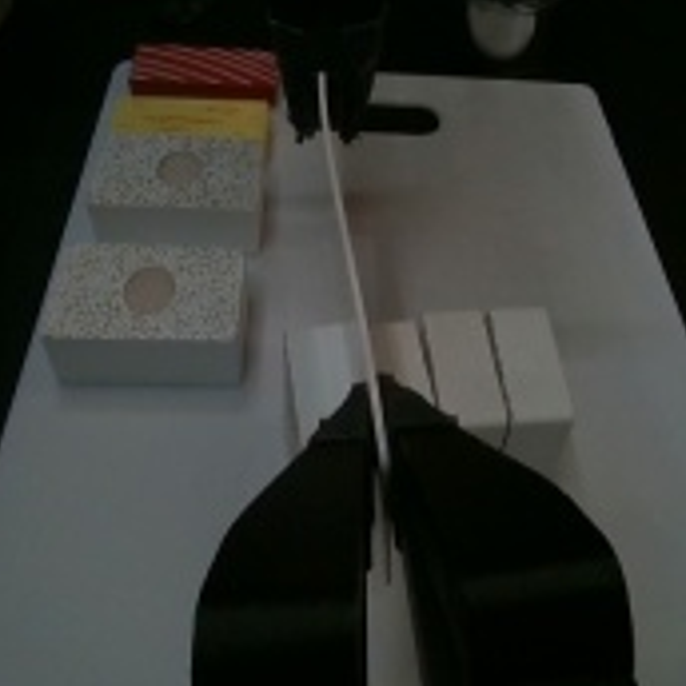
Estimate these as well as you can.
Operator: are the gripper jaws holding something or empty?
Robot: holding a thin white strand
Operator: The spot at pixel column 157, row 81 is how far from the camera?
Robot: Around 294 mm.
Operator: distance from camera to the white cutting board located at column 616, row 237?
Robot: Close to 269 mm.
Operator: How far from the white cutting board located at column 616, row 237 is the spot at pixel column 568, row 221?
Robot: Around 21 mm.
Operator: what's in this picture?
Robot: A dim view of a black gripper holding a thin white strand over a white board with white, speckled, yellow and red blocks on it, and another dark gripper-like tool at the far end.
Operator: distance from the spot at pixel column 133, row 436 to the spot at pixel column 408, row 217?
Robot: 131 mm or so.
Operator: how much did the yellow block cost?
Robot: Can't tell its price from the photo.
